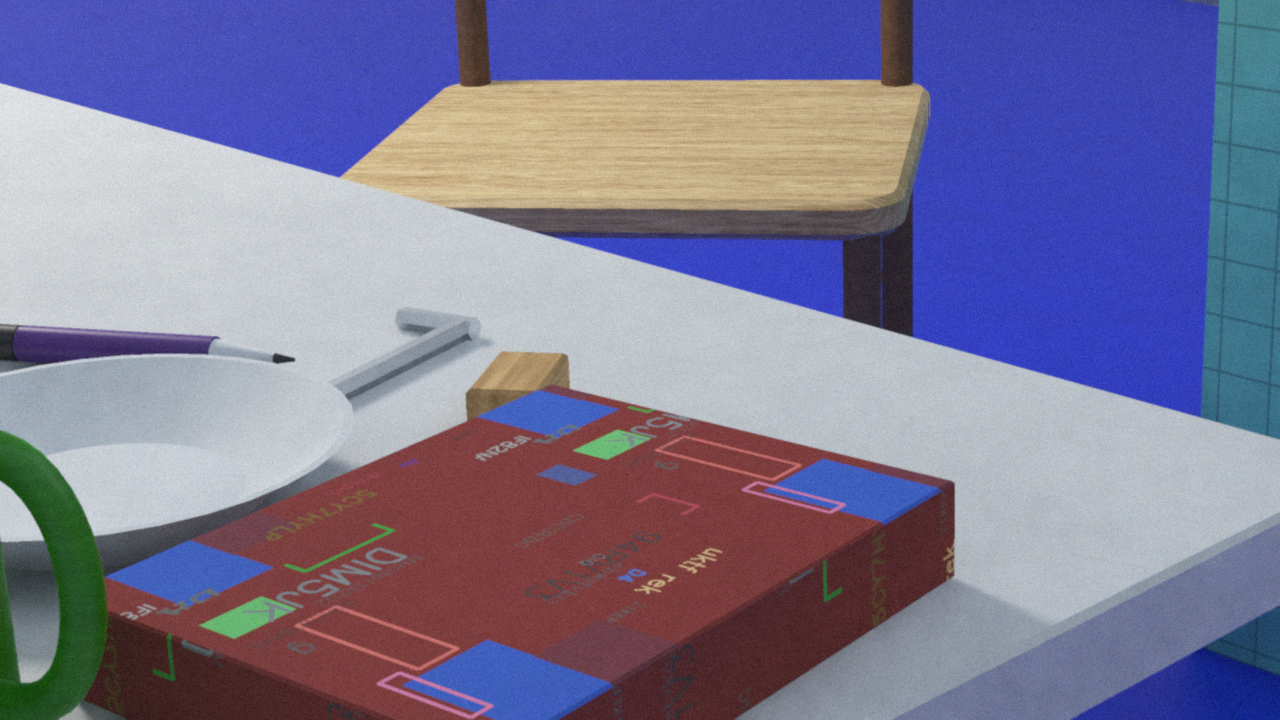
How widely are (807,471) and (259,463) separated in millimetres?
179

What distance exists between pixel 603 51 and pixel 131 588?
404.3 centimetres

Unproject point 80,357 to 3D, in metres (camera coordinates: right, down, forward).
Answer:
(-0.196, -0.001, 0.798)

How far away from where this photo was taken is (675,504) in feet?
1.94

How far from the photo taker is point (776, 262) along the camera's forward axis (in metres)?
3.10

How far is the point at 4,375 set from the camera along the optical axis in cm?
72.9

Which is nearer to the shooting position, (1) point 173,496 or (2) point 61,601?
(2) point 61,601

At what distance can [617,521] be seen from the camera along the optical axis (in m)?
0.58

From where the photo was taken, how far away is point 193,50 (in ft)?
15.47

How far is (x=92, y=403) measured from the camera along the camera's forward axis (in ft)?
2.39

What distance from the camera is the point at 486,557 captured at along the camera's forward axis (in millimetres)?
563

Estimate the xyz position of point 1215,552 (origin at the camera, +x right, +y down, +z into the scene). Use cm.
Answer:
(15.7, 5.2, 62.1)

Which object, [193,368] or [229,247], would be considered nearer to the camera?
[193,368]

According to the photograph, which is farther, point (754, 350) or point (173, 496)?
point (754, 350)

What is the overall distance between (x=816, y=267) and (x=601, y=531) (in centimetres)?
251.6

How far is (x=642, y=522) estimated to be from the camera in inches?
22.83

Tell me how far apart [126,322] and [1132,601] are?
41.6cm
